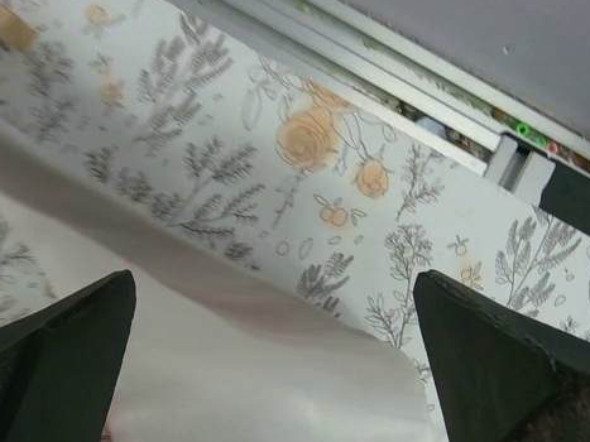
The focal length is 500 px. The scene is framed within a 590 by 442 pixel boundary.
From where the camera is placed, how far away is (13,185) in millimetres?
237

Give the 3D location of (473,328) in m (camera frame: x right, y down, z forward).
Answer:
(0.039, 0.024, 0.109)

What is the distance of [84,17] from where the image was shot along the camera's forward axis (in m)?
0.25

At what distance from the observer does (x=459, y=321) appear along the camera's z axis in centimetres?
11.8

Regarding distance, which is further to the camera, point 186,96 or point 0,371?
point 186,96

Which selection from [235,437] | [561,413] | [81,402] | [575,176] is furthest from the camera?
[575,176]

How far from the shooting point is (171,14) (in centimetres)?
25.1

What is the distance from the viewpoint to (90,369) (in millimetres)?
114

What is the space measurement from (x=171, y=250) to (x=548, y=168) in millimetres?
211

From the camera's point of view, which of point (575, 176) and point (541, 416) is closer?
point (541, 416)

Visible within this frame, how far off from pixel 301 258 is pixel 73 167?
0.12 meters

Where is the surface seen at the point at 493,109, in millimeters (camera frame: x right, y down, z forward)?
(115, -65, 291)

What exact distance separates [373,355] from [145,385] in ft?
0.37

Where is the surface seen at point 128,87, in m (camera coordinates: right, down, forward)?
(-0.084, -0.067, 0.246)

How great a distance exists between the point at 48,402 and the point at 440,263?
200 mm

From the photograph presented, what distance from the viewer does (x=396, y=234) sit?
251mm

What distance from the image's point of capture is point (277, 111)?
0.25 m

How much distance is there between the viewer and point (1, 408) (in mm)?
78

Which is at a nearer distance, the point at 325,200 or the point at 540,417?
the point at 540,417

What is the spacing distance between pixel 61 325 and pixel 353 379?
0.564 ft

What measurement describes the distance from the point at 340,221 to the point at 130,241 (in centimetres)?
10.4

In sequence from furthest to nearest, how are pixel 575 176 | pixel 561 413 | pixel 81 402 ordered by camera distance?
pixel 575 176
pixel 81 402
pixel 561 413

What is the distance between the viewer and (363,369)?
244 millimetres
